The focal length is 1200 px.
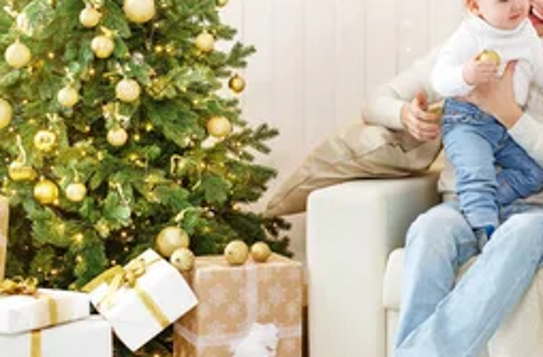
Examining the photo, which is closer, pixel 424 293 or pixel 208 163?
pixel 424 293

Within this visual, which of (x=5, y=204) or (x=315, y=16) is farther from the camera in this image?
(x=315, y=16)

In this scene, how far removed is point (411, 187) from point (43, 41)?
3.03ft

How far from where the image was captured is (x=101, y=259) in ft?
9.35

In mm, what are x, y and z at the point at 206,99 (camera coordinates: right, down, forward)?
(-155, -190, 2900)

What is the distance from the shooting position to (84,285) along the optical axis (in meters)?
2.85

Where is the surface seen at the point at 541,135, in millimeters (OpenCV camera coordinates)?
(591, -93, 2601)

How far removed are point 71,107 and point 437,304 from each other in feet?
3.30

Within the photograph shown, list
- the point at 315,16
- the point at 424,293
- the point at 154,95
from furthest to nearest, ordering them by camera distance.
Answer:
the point at 315,16 > the point at 154,95 > the point at 424,293

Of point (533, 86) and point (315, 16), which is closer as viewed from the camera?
point (533, 86)

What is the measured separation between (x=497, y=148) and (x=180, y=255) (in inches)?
29.3

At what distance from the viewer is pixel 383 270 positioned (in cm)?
265

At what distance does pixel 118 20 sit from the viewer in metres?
2.82

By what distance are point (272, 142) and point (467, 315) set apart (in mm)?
1522

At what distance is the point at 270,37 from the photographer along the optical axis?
3.70 m

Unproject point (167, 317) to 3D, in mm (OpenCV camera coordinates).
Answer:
(-220, 297, 2631)

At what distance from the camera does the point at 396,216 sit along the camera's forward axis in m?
2.71

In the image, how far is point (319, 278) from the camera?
2703mm

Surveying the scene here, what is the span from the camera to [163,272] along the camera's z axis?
2.64m

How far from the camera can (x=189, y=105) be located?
115 inches

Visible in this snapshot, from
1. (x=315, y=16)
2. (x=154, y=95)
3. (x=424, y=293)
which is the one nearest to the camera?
(x=424, y=293)

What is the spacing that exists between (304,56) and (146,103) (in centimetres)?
90

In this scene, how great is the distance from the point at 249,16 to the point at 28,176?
113cm
